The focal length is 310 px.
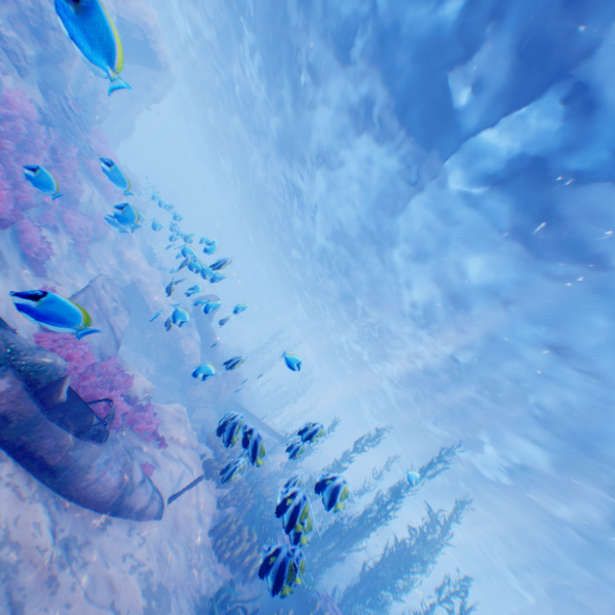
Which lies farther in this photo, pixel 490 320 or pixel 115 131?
pixel 115 131

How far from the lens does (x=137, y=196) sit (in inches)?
1168

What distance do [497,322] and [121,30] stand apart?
2376cm

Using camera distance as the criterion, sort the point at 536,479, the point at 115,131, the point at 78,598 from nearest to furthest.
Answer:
the point at 78,598 → the point at 536,479 → the point at 115,131

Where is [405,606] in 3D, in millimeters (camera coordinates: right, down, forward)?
(9426, 28929, 29719)

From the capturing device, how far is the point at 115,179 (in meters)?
5.41

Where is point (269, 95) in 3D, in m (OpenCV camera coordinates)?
(-2.40, -13.40, 19.45)

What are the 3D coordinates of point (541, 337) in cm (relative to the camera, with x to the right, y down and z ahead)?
(852, 110, 1120)

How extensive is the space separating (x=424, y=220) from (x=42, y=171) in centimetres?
1275

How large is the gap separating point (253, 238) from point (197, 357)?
33248 mm

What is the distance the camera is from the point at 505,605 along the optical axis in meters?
34.0

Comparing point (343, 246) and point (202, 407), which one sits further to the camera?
point (343, 246)

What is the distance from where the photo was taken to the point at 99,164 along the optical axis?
14.8m

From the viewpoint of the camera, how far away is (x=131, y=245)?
19.9m

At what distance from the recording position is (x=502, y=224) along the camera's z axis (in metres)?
10.2

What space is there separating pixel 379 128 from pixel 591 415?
13.6m

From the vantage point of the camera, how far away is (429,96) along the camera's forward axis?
10055 mm

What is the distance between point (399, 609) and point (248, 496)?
31.4 m

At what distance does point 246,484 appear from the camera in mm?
11672

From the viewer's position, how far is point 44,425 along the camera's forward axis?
4.45m

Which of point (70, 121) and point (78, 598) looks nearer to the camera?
point (78, 598)

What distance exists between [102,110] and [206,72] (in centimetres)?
1449

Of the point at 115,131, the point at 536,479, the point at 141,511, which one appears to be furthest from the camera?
the point at 115,131
